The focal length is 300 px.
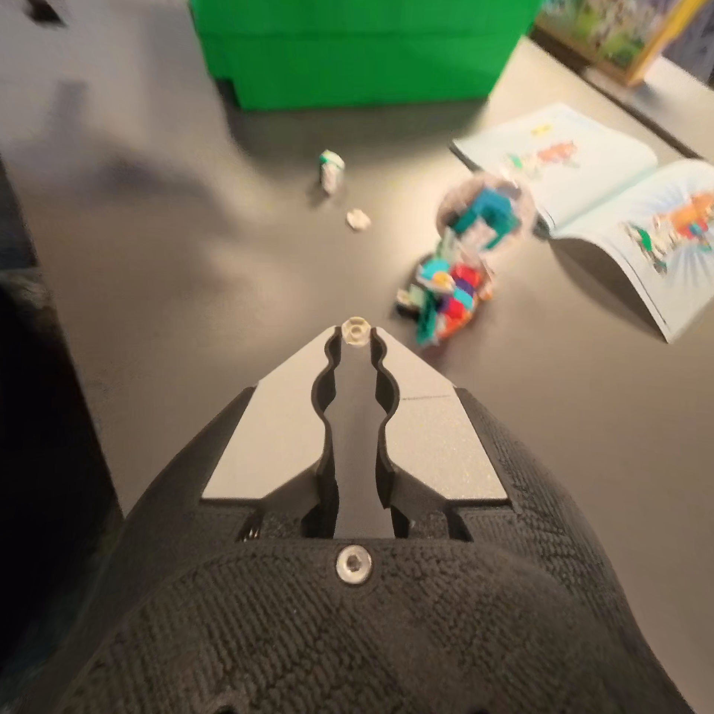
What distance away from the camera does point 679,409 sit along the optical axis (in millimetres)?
202

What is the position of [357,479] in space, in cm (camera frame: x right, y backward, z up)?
(0.0, -16.3, -6.7)

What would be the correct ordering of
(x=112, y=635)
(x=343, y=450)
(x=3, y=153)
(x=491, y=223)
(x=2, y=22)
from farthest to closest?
(x=2, y=22) → (x=3, y=153) → (x=491, y=223) → (x=343, y=450) → (x=112, y=635)

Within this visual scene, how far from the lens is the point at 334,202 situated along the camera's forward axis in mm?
240

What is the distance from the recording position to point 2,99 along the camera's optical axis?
242mm

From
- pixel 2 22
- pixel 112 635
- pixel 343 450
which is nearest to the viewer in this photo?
pixel 112 635

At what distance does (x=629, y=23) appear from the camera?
344 millimetres

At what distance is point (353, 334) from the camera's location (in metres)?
0.153

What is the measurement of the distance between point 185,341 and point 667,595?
0.300 metres

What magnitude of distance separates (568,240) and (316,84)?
0.259 meters

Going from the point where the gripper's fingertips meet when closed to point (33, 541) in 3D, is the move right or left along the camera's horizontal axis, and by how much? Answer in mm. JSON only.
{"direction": "left", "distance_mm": 209}

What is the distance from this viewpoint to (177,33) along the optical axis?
30.5cm

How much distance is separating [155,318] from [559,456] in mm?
261

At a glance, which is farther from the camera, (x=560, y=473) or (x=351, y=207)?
(x=351, y=207)

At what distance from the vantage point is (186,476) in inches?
2.72

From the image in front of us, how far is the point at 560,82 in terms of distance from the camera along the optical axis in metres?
0.358

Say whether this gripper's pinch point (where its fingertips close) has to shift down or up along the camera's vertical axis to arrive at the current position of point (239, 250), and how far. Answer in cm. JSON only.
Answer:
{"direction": "up", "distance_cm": 6.2}

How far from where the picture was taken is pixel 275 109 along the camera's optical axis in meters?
0.276

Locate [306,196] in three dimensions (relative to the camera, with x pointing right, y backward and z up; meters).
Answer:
(-0.040, -0.240, 0.129)

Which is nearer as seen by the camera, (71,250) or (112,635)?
(112,635)

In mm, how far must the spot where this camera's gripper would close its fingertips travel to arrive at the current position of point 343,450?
68

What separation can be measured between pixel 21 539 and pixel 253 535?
23.9 centimetres

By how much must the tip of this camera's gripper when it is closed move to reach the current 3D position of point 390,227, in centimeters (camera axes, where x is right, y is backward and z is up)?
(2.7, -8.4, 8.9)

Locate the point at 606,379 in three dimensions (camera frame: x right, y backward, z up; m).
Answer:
(0.171, -0.205, -0.016)

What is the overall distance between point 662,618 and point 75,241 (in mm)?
405

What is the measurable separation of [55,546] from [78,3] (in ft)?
1.669

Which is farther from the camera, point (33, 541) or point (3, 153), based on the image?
point (3, 153)
